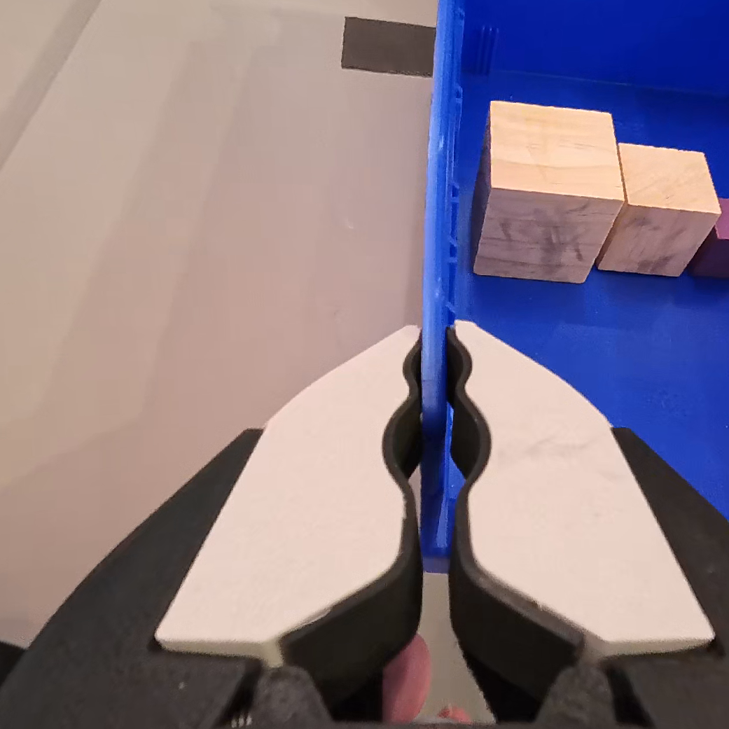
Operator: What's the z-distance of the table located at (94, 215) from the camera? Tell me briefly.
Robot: About 27.4 cm from the camera.
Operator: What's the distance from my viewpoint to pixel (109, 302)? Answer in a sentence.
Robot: It's roughly 25.0 cm from the lens.
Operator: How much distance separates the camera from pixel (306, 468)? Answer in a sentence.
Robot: It's about 8.7 cm away.
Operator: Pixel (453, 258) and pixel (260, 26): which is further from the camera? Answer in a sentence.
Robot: It would be pixel (260, 26).
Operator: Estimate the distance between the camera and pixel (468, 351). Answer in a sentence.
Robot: It's roughly 11.1 cm from the lens.
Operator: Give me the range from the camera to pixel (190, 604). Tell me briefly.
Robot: About 6.9 cm.
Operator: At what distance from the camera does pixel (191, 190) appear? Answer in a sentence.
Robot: The camera is 28.1 cm from pixel (191, 190).
